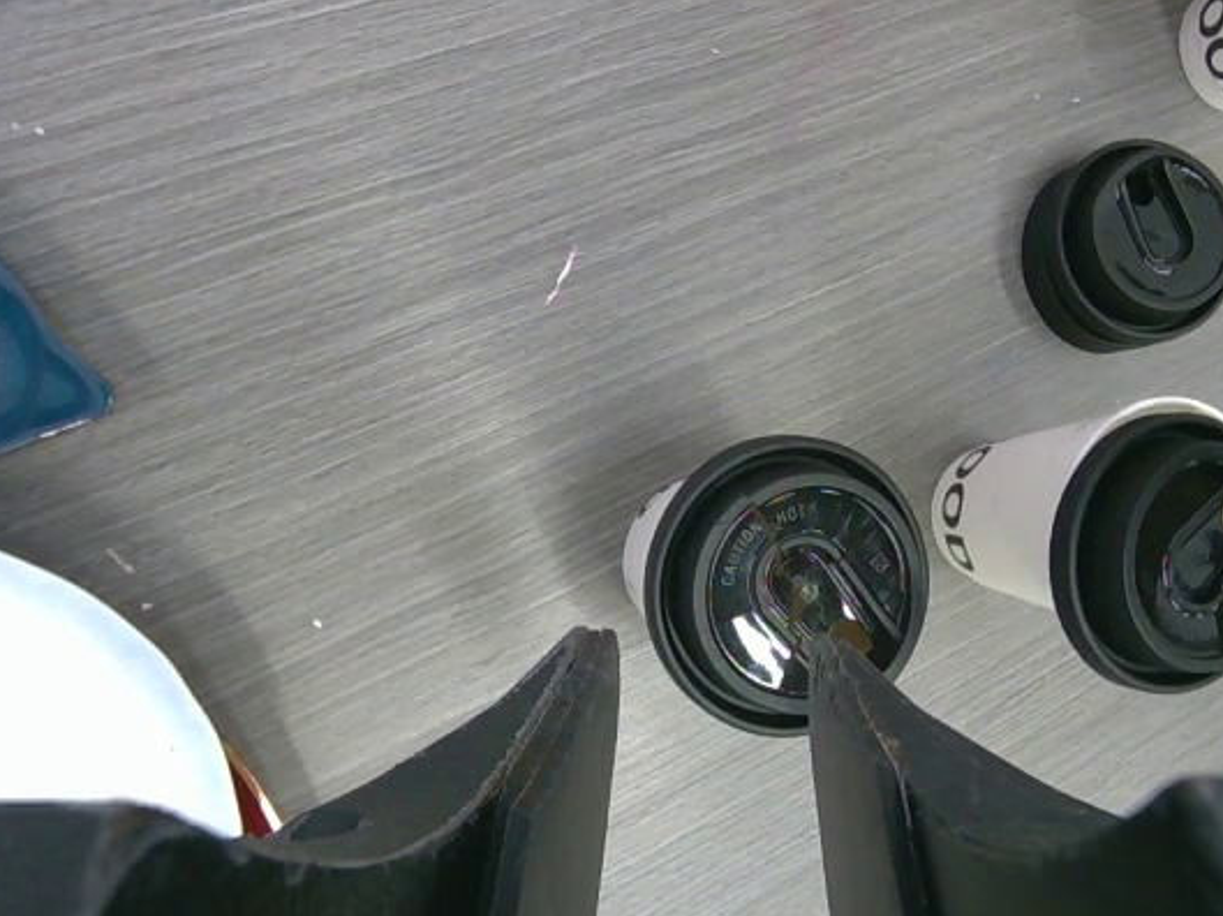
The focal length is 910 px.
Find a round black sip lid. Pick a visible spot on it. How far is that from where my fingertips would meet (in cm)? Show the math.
Where the fingertips would meet: pixel (709, 646), depth ≈ 14.9 cm
Round black sip lid: pixel (1131, 230), depth ≈ 38.1 cm
Forward = object depth − fingertip depth = 38.1 − 14.9 = 23.2 cm
Right of the fingertips ≈ 17.3 cm
Down from the fingertips ≈ -14.7 cm
Distance = √(forward² + right² + down²) = √(23.2² + 17.3² + (-14.7)²) = 32.5 cm
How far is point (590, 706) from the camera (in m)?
0.12
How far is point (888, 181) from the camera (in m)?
0.39
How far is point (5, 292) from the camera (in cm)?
27.5
